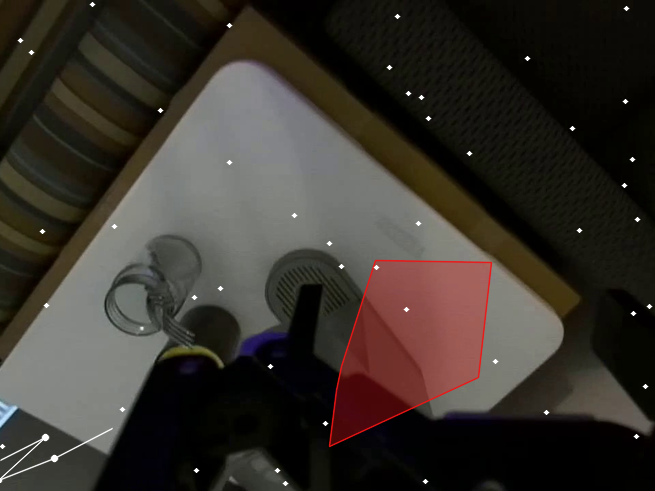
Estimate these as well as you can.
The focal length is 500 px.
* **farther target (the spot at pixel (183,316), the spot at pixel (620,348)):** spot at pixel (183,316)
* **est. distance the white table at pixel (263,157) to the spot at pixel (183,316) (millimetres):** 241
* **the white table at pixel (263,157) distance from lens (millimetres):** 628
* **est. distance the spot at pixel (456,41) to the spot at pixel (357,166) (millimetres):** 214
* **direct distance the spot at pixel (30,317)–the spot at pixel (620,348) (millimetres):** 830
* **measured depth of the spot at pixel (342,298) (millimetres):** 671
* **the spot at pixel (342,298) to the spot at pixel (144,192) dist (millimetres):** 282
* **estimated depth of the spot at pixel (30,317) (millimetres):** 781
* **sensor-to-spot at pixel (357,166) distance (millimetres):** 626
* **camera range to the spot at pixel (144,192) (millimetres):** 648
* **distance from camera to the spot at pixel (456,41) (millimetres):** 645
